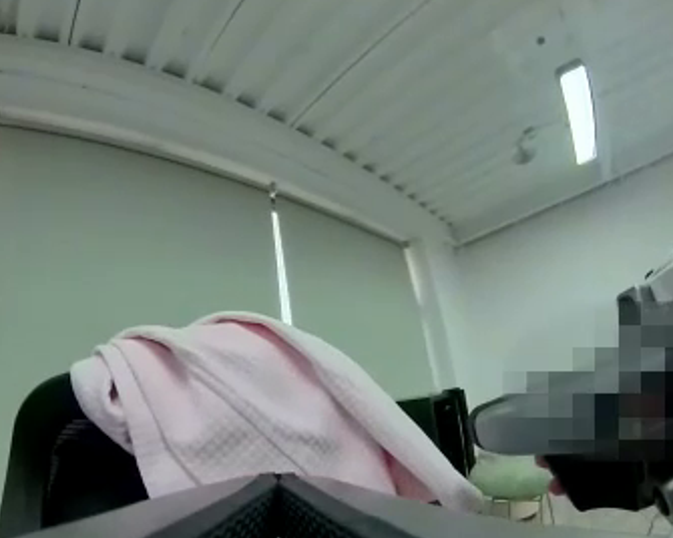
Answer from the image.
distance from camera to the spot at (438, 284)? Give it in cm. Number only.
=> 326
How far apart, point to point, are the spot at (93, 384) and the spot at (438, 284)? Give it in cm. Number only.
=> 337
Can you tell how far the spot at (43, 316) is from the camera? Give it in cm. Number only.
=> 87
For this image, determine the depth of the spot at (372, 73). Give it in cm. Number only.
=> 190
Distance between the spot at (372, 73) and the spot at (483, 189) please
Give it in cm. Number only.
=> 206
What's the camera's distance to the spot at (483, 189)? Give it in cm. Number only.
=> 339
